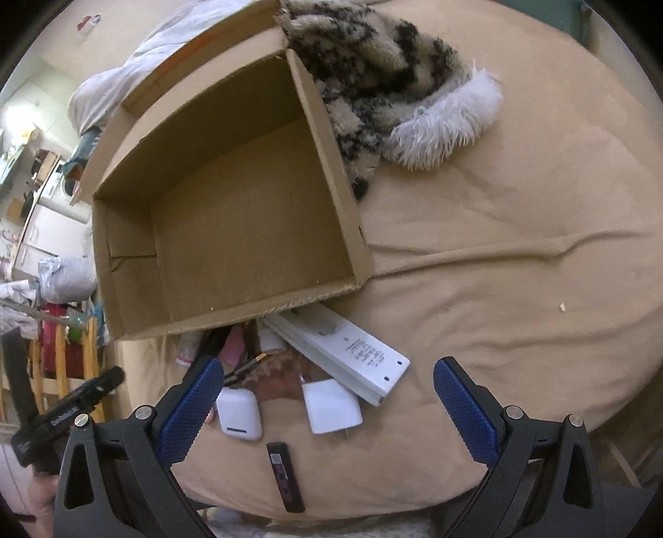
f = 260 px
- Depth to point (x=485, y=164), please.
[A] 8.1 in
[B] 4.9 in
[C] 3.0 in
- A
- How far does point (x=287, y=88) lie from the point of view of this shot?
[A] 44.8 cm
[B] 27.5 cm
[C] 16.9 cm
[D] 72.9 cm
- C
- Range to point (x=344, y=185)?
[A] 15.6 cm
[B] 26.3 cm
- A
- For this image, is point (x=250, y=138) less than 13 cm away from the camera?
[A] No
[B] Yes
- A
